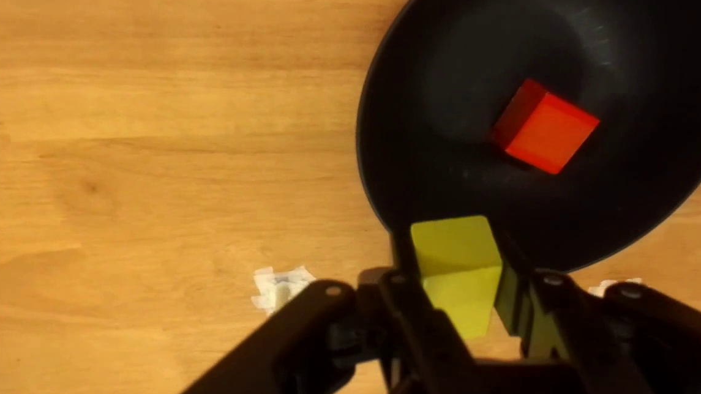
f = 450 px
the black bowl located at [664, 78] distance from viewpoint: 8.4 in
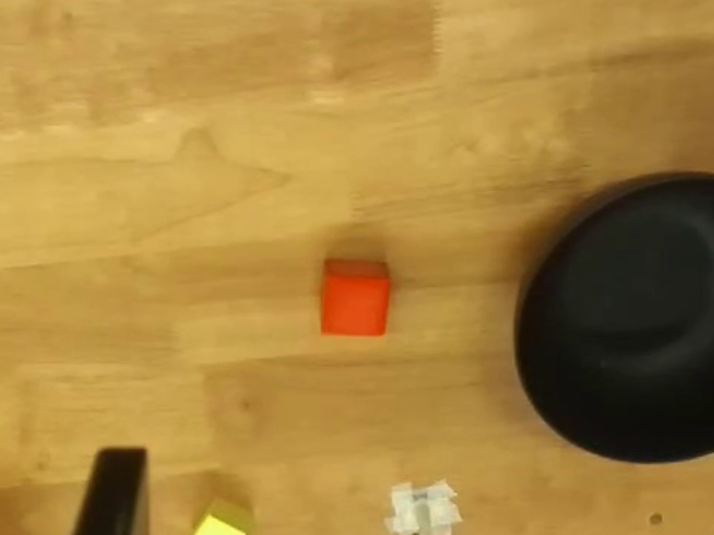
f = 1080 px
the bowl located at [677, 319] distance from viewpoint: 26.7 in
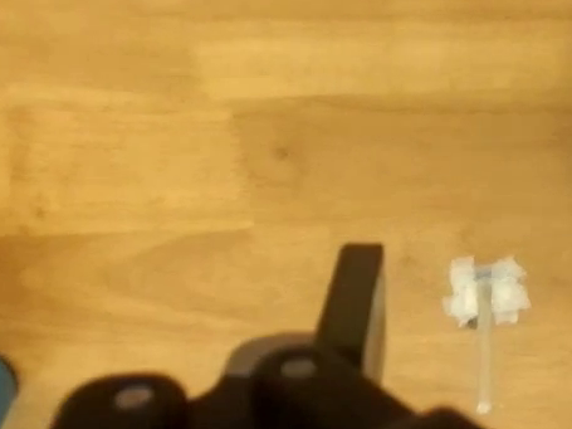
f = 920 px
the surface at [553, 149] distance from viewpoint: 18.7 in
